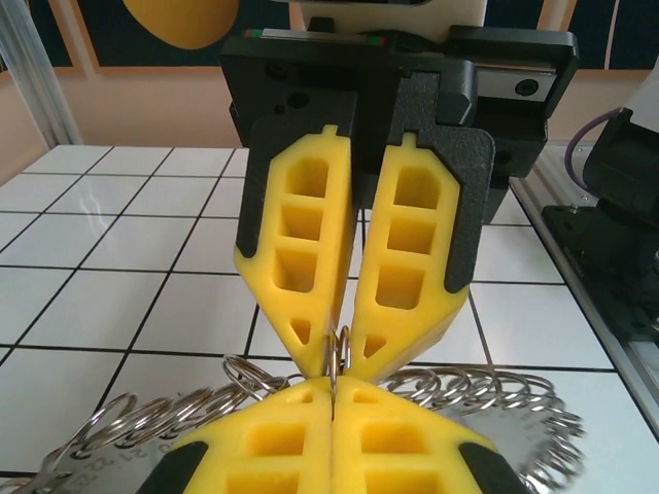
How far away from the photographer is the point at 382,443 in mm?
74

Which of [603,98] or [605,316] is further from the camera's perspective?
[603,98]

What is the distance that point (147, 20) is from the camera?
1.964 ft

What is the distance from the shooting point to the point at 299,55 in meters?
0.111

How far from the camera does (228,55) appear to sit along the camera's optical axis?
0.113m

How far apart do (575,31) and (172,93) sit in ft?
2.000

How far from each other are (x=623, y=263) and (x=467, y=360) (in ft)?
0.632

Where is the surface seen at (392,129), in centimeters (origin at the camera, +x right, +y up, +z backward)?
(1.6, 3.0, -10.2)

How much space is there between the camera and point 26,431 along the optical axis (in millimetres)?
287

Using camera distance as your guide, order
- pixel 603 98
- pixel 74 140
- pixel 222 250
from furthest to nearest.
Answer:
pixel 74 140
pixel 603 98
pixel 222 250

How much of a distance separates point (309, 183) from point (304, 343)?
0.042 m

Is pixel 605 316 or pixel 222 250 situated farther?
pixel 222 250

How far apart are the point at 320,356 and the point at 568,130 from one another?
713 mm

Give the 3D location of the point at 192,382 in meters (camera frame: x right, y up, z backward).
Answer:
(-0.106, -0.105, -0.319)

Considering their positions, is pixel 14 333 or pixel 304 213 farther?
pixel 14 333

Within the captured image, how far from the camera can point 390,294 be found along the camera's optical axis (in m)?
0.106

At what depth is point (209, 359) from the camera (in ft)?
1.099

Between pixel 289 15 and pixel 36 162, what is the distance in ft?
1.449

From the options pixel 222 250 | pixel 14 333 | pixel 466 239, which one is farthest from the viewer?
pixel 222 250

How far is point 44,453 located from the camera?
27.5 cm

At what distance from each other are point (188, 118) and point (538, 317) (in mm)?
598

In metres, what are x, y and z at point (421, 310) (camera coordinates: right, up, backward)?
(0.022, -0.014, -0.095)

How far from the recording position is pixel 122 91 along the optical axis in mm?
662
